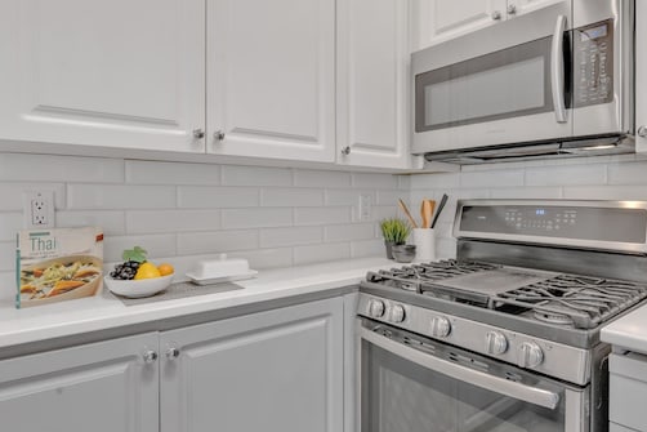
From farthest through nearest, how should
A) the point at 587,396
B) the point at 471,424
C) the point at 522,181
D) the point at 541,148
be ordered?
the point at 522,181 → the point at 541,148 → the point at 471,424 → the point at 587,396

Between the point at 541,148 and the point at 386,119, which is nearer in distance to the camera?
the point at 541,148

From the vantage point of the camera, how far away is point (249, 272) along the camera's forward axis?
1.64m

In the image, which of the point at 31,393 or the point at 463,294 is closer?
the point at 31,393

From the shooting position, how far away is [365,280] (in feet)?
5.33

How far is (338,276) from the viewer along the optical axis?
163 cm

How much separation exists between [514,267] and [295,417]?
106cm

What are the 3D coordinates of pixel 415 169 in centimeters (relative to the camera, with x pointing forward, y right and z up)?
(197, 44, 22)

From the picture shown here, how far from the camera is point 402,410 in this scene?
1457mm

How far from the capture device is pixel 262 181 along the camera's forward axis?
1.88 metres

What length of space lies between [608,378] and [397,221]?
1249 millimetres

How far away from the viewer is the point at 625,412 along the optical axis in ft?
3.17

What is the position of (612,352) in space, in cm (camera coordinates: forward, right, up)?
(101, 71, -33)

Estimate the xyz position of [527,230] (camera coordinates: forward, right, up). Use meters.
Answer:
(1.73, 0.86, -0.06)

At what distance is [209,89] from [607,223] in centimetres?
149

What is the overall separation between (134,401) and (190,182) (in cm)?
82

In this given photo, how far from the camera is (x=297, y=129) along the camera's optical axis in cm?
161

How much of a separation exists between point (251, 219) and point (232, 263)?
31 centimetres

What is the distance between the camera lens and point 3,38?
1.11 meters

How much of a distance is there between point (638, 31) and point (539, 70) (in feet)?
0.96

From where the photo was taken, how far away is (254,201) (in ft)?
6.12

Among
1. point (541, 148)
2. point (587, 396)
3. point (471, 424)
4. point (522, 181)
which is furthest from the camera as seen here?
point (522, 181)

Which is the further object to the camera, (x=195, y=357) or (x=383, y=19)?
(x=383, y=19)
